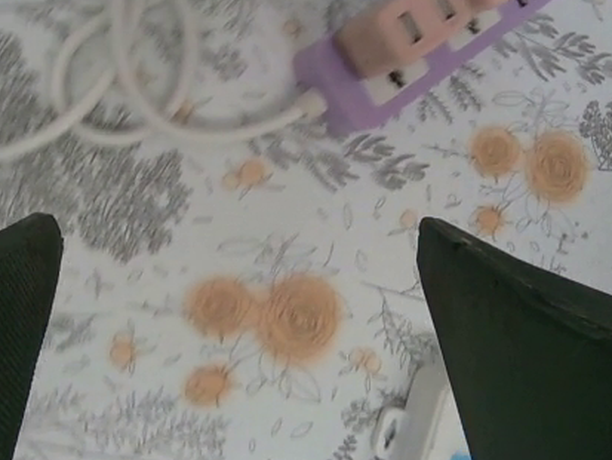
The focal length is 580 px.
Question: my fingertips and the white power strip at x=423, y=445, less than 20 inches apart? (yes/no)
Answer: Yes

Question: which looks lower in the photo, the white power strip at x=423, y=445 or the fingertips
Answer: The white power strip at x=423, y=445

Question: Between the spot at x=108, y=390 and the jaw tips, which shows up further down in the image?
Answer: The spot at x=108, y=390

